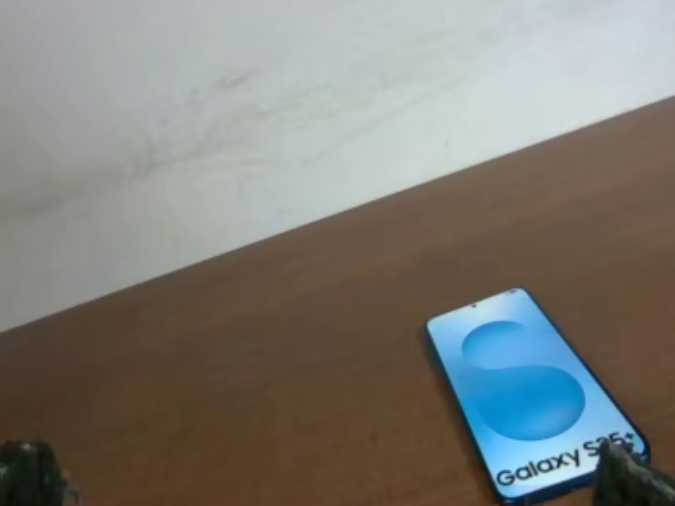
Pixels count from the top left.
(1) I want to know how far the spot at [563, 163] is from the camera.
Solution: Close to 55 cm.
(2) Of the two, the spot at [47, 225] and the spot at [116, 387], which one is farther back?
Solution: The spot at [47, 225] is the farther one.
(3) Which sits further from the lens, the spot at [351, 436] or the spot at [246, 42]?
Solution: The spot at [246, 42] is further.
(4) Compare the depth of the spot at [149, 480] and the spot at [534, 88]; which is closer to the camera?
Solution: That's the spot at [149, 480].
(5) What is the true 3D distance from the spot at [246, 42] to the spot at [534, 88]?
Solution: Straight line: 30 cm.
